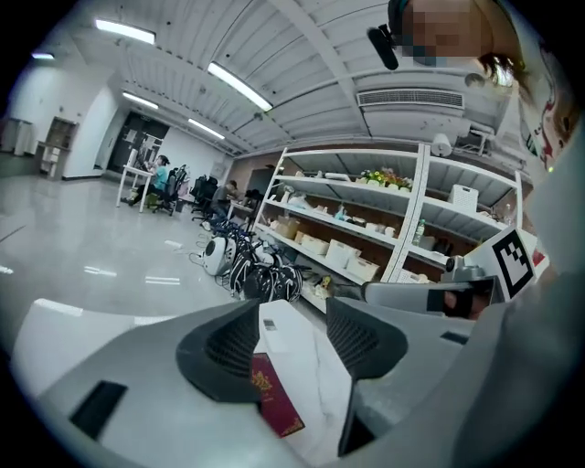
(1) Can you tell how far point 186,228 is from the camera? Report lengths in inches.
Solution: Point 186,228 appears at a camera distance of 88.2 inches.
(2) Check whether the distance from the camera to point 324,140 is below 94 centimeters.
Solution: No.
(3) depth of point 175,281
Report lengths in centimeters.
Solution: Point 175,281 is at a depth of 97.0 centimeters.
